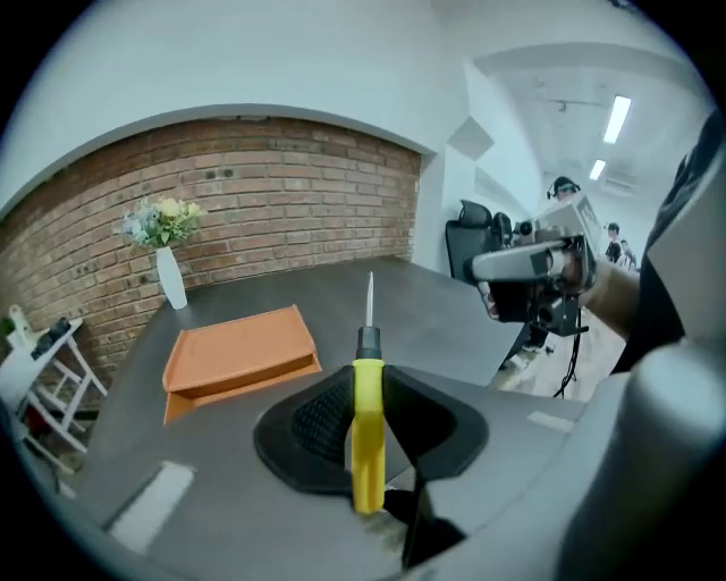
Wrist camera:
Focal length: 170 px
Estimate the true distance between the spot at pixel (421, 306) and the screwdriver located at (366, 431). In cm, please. Roughly 46.5 cm
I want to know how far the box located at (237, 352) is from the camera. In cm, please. Roughly 22.7 cm
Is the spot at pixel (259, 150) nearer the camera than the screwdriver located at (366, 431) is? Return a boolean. False
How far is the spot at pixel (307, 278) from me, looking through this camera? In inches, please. Roughly 26.9 in
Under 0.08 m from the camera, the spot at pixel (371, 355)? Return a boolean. False
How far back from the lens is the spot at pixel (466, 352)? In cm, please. Roughly 34.2 cm
